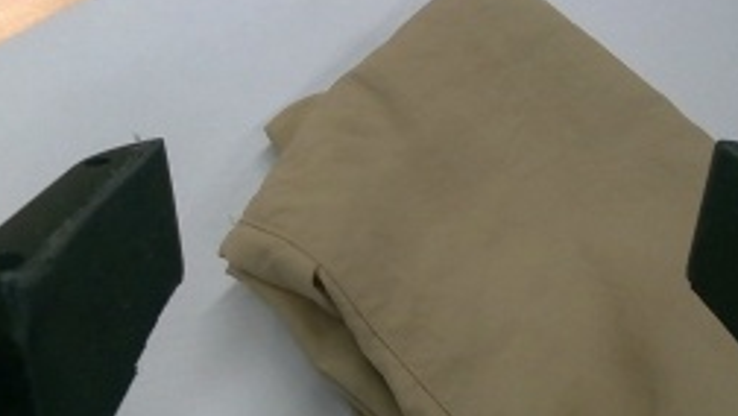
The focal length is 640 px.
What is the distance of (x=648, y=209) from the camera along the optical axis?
7.18 inches

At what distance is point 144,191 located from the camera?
9.0 cm

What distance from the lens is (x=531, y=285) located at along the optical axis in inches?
6.58

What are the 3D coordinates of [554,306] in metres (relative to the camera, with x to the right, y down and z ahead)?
(0.049, 0.026, 0.164)

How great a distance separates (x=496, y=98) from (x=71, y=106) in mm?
151

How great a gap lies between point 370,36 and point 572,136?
0.104 meters

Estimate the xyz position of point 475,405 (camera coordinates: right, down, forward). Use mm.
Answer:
(25, 46, 144)

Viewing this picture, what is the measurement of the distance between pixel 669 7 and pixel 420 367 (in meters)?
0.229

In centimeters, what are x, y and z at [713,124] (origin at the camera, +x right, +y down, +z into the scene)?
(14.2, -3.4, 25.7)

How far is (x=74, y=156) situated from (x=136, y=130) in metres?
0.022

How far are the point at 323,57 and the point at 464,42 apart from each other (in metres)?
0.074

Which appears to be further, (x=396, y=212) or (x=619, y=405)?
(x=396, y=212)

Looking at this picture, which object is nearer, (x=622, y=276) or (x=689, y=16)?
(x=622, y=276)

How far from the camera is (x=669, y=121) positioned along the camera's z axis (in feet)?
0.643

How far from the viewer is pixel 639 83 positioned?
0.202m

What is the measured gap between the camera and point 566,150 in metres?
0.192

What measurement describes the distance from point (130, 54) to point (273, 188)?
0.370 ft

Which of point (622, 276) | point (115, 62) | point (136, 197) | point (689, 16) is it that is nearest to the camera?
point (136, 197)

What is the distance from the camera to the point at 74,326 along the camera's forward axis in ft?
0.243

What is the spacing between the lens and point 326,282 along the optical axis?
0.152 metres

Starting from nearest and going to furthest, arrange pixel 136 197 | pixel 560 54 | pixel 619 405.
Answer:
pixel 136 197 < pixel 619 405 < pixel 560 54

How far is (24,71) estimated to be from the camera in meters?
0.240
